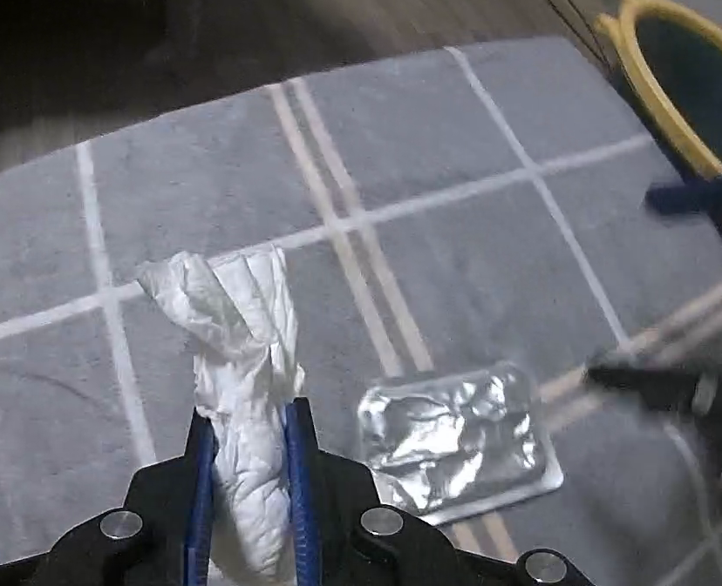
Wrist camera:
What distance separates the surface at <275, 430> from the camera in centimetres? 11.5 cm.
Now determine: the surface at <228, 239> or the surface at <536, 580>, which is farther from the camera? The surface at <228, 239>.
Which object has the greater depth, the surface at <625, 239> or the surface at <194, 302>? The surface at <625, 239>.
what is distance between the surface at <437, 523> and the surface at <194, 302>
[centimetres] 15.1 cm.
